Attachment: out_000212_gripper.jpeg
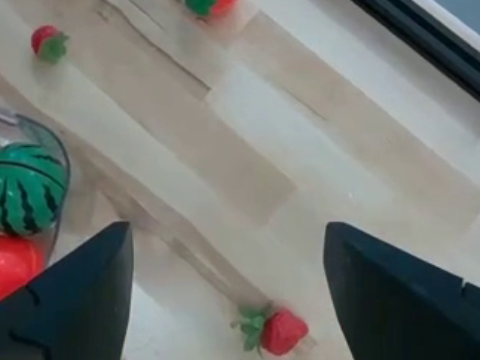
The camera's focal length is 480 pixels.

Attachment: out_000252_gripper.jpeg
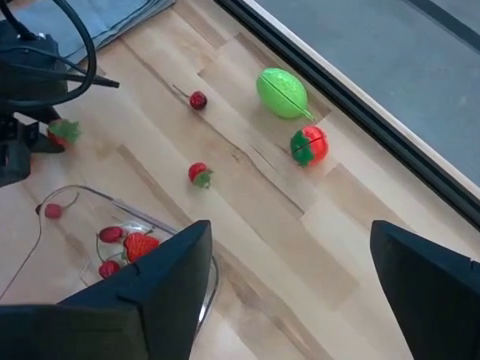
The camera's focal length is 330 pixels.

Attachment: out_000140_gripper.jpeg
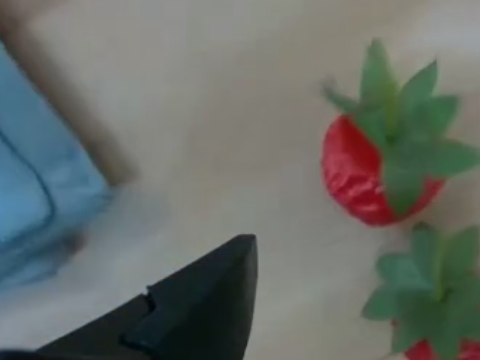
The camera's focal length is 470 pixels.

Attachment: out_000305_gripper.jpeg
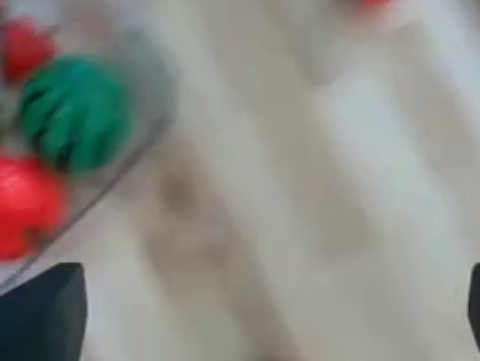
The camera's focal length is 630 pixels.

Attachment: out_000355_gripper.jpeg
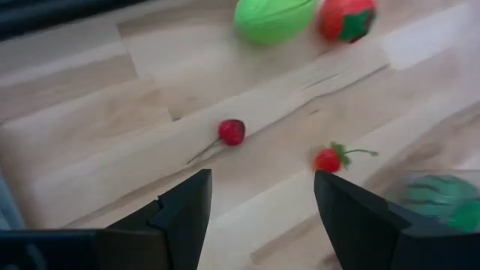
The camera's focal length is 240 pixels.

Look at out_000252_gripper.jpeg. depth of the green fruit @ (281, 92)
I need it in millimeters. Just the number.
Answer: 375
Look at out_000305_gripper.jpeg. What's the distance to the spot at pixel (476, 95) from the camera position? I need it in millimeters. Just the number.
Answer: 395
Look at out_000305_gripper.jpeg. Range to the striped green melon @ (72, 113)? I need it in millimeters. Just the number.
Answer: 308
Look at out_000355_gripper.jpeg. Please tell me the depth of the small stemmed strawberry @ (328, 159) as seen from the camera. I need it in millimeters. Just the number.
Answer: 217
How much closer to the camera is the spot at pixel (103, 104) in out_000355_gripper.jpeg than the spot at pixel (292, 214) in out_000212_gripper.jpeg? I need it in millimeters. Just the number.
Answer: 180
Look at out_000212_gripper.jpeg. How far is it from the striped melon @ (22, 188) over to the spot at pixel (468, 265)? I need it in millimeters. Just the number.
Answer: 313
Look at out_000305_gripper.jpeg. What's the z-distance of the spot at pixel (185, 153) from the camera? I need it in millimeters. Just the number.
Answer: 373
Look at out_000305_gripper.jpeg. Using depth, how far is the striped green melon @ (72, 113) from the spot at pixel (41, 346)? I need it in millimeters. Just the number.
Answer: 237
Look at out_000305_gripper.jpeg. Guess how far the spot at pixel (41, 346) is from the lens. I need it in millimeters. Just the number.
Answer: 85
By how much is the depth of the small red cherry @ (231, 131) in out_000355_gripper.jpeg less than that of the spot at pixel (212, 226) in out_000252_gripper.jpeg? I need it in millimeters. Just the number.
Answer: 186
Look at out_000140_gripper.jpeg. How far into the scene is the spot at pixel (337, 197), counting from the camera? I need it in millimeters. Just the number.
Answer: 111
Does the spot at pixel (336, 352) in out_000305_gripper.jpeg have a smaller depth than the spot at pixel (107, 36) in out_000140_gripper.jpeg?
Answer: No.
